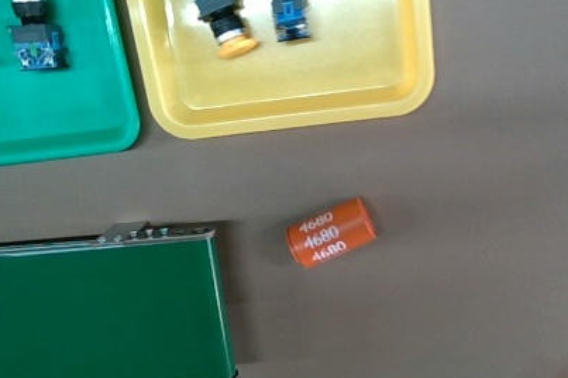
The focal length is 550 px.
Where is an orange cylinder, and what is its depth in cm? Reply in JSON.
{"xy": [338, 230], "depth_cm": 52.9}
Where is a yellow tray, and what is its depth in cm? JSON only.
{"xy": [364, 65], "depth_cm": 51.9}
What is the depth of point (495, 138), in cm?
53.5
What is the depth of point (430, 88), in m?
0.498
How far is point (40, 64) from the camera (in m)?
0.497
